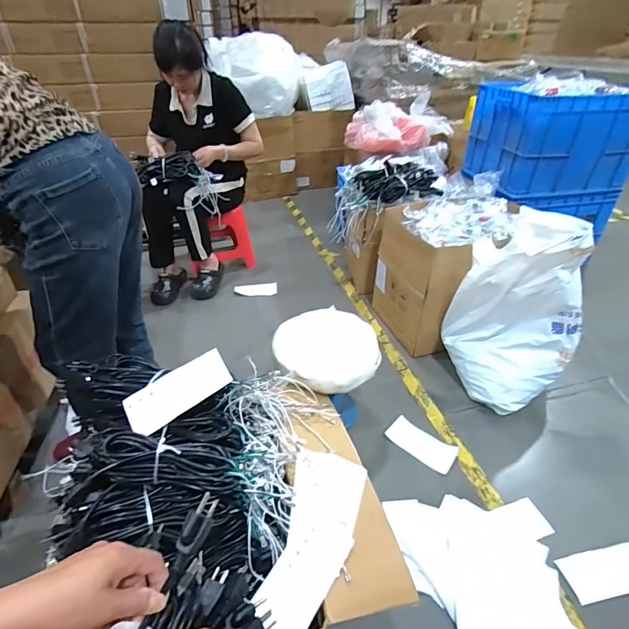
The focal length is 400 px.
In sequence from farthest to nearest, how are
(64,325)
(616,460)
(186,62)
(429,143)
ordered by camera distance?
(429,143) → (186,62) → (616,460) → (64,325)

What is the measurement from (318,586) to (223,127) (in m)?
1.716

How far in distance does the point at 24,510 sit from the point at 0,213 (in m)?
0.764

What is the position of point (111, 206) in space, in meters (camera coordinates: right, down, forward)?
(-0.379, -0.202, 0.740)

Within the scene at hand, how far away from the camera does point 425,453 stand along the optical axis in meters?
1.107

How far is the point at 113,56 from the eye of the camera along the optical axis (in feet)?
6.110

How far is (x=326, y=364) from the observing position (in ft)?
3.304

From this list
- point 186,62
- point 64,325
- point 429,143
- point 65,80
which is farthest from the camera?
point 429,143

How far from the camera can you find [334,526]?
27.15 inches

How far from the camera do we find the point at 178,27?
4.841 feet

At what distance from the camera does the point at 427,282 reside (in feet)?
4.258

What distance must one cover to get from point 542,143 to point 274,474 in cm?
171.2

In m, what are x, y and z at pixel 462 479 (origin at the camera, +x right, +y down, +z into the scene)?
(0.386, 0.431, 1.035)

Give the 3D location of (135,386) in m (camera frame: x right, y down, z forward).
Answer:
(-0.353, 0.142, 0.779)

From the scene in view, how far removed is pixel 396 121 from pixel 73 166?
205.3 cm

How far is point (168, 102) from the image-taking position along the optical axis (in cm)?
173.1

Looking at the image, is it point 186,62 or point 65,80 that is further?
point 65,80

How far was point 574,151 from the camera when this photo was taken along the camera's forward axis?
1.665 metres

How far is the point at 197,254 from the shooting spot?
69.17 inches

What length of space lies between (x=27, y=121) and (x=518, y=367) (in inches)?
52.18

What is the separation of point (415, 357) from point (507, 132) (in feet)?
3.585

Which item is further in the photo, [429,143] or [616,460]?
[429,143]

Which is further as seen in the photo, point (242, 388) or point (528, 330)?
point (528, 330)
